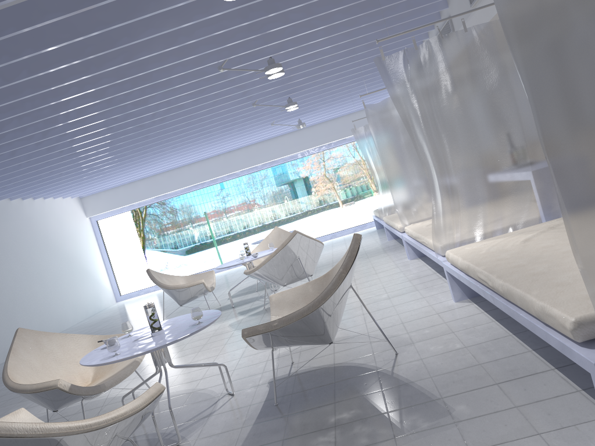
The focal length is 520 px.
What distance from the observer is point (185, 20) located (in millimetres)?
3631

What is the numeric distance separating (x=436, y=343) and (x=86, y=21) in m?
2.98

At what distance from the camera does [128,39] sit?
3664mm

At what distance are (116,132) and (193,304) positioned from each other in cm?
273

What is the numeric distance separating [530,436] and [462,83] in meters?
2.55

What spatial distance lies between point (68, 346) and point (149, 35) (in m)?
2.27

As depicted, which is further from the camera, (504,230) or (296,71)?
(296,71)

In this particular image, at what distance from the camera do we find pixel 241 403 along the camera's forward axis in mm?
3004

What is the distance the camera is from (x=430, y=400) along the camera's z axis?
2329mm

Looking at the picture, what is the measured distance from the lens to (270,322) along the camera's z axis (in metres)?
2.69

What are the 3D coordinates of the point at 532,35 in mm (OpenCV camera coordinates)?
(689, -549, 1510)

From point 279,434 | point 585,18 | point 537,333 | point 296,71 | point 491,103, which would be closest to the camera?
point 585,18

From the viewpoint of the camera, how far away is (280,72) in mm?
4867

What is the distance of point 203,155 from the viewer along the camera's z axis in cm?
1074

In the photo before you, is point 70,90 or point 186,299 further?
point 186,299

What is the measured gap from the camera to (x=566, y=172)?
1562 millimetres

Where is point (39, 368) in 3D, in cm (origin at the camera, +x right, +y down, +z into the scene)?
(-169, 95, 337)

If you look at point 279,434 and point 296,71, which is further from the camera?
point 296,71

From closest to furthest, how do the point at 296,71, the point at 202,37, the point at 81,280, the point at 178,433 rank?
the point at 178,433, the point at 202,37, the point at 296,71, the point at 81,280

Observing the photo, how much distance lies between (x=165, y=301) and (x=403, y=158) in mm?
5230

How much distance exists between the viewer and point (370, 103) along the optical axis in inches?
411

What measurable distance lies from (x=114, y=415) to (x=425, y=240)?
3.22 meters

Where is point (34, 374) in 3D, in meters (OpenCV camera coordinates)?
(-1.69, 0.97, 3.30)
